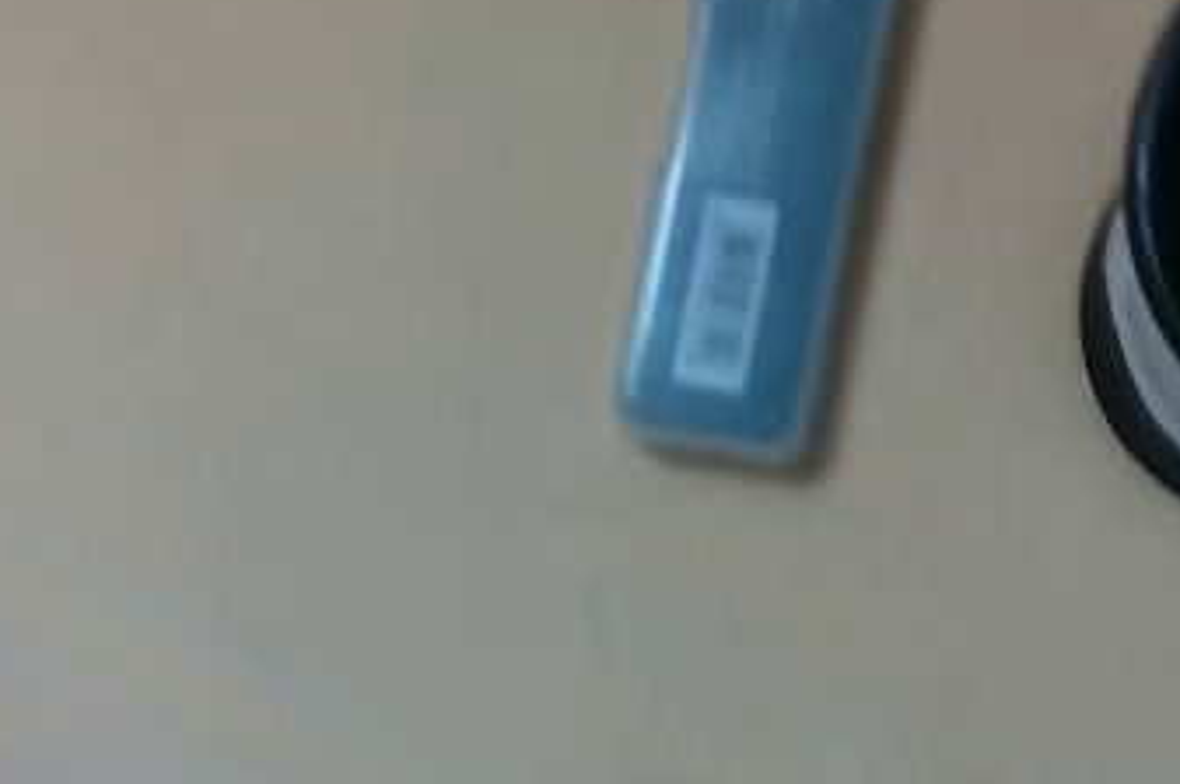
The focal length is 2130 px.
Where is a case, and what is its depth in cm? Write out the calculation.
Position in the image: (772, 141)
Opposite edges: (674, 135), (867, 172)
Size in pixels = √((867 - 674)² + (172 - 135)²) = 197 px
True size ≈ 3.4 cm
Depth = focal length · true size / size in pixels = 2130 · 3.4 / 197 = 36.8 cm
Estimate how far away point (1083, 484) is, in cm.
37.6
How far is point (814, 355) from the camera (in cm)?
36.9
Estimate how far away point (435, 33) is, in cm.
39.1
